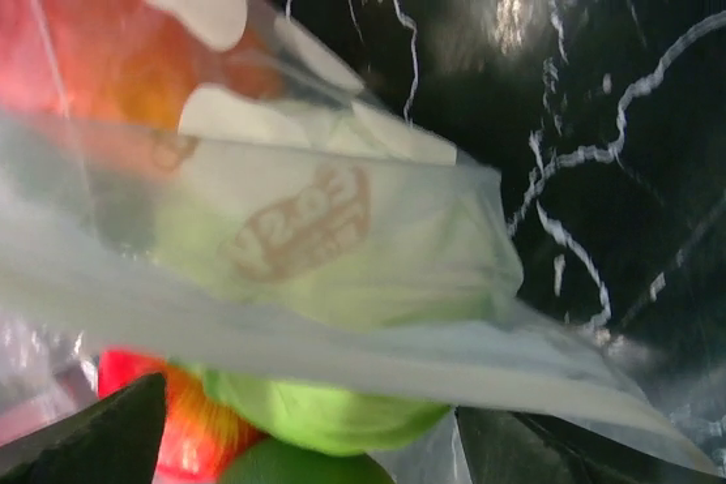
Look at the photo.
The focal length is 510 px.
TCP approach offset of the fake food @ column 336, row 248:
2.7 centimetres.
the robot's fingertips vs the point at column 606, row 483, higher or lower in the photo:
Higher.
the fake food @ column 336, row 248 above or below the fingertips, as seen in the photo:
Above.
